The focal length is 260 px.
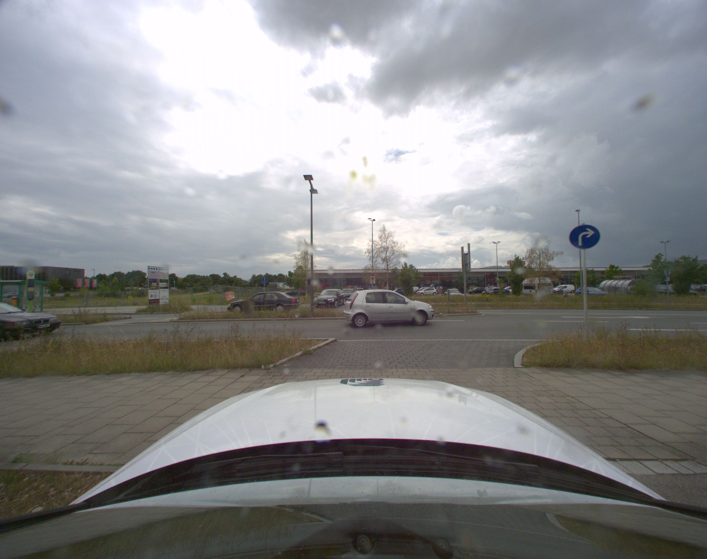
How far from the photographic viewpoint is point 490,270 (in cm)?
7036

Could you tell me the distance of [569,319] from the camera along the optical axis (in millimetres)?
11987

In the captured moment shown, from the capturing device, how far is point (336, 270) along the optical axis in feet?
224

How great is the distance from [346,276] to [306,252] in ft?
146

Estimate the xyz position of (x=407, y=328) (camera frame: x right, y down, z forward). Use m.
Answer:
(1.87, 1.89, 10.03)

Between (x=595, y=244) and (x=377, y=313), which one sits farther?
(x=377, y=313)

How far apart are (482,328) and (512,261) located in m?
26.3

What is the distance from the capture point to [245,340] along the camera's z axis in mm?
7536

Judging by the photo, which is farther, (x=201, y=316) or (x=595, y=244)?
(x=201, y=316)

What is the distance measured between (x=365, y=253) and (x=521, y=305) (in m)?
14.9

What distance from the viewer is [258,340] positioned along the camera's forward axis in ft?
22.7

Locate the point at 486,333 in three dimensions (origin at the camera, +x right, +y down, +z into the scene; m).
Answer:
(4.34, 1.85, 8.94)

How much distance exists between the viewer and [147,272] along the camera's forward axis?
1957 cm

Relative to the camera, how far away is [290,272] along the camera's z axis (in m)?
60.5

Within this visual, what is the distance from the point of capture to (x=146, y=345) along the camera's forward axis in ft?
23.1

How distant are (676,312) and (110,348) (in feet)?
84.5

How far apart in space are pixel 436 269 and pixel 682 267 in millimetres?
43894

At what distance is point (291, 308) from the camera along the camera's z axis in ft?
45.7

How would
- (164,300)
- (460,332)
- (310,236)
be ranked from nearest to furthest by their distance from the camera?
(460,332)
(310,236)
(164,300)

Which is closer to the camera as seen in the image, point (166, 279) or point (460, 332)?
point (460, 332)

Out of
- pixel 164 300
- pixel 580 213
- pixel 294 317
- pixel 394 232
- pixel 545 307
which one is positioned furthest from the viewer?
pixel 580 213

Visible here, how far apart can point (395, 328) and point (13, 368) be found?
9.68 m

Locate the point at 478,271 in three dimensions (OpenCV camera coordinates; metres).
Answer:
(32.93, -1.66, 72.92)
